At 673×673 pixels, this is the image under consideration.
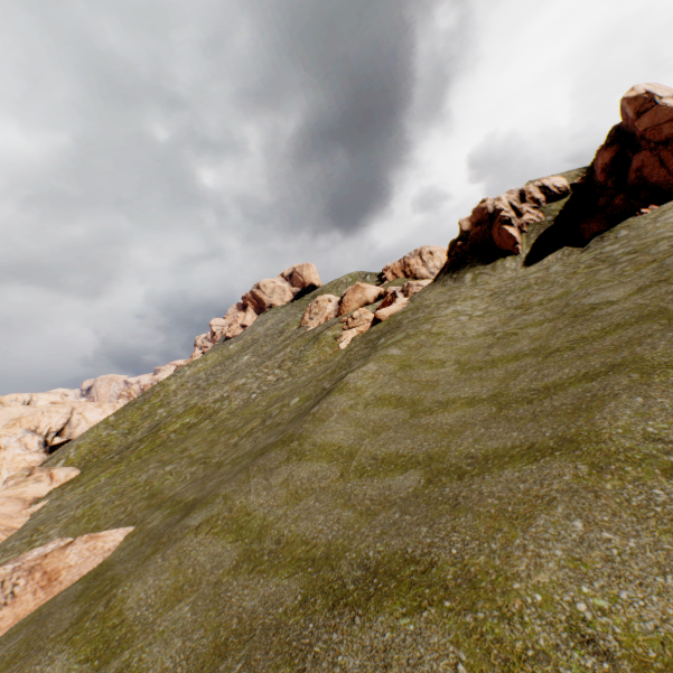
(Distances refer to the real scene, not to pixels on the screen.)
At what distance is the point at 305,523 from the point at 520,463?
181 inches

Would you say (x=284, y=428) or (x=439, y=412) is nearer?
(x=439, y=412)

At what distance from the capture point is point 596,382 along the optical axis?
744cm

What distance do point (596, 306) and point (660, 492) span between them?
10.7 metres

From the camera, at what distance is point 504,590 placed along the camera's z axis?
11.8 feet

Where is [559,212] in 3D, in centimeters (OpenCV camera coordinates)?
(1695, -946, 2732)

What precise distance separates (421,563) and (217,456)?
20363mm

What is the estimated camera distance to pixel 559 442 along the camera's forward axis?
5.92 metres

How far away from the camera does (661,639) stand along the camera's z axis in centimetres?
284

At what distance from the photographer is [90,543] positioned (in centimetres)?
1459

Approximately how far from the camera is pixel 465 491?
6.01 meters

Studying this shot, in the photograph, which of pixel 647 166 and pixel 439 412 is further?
pixel 647 166

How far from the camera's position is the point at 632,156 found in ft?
75.9

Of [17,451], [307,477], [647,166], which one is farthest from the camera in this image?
[17,451]

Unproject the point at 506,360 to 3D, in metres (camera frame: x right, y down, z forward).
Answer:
(5.89, 0.81, 12.52)

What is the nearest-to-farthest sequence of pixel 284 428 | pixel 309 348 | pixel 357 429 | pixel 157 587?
1. pixel 157 587
2. pixel 357 429
3. pixel 284 428
4. pixel 309 348

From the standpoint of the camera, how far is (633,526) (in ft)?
12.5

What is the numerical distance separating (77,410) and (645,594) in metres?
94.7

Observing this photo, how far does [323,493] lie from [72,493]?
38.4 m

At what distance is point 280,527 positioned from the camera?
27.0 ft

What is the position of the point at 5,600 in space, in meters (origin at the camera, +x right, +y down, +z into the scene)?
(-11.03, 8.79, 11.96)

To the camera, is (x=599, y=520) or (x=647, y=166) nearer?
(x=599, y=520)

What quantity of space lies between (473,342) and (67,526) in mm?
25438
